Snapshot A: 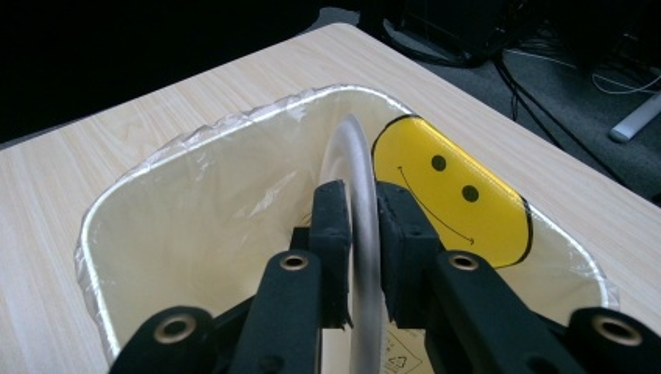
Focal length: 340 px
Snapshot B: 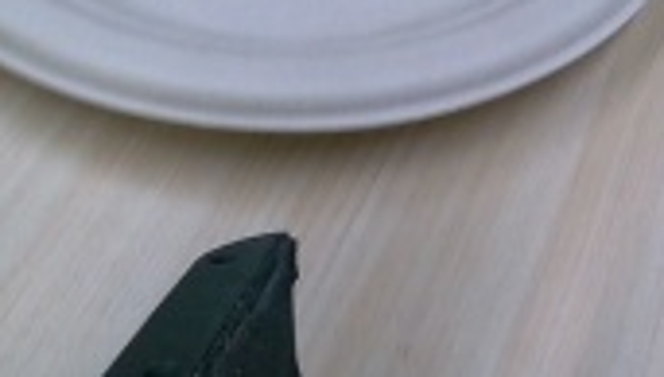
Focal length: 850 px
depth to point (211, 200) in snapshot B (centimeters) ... 15.1
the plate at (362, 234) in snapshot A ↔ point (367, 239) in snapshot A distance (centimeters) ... 0.2
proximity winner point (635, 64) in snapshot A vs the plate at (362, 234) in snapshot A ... plate at (362, 234) in snapshot A
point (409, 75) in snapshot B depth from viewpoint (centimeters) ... 15.5
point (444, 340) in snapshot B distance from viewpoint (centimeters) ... 13.5
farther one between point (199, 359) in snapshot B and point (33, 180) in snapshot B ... point (33, 180) in snapshot B
